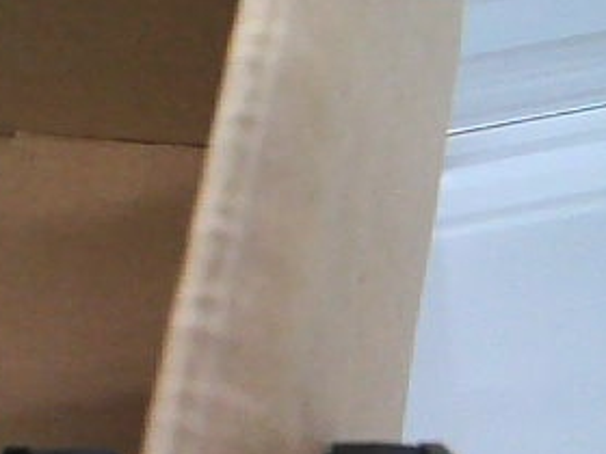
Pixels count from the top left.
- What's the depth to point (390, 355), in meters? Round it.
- Roughly 0.19 meters.
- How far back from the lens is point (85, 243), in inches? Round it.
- 14 inches from the camera.
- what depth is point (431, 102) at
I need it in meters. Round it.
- Approximately 0.21 meters.
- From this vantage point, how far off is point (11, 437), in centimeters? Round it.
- 34 centimeters.
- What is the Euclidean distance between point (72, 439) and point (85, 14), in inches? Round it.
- Looks like 5 inches.
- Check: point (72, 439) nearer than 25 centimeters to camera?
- No.
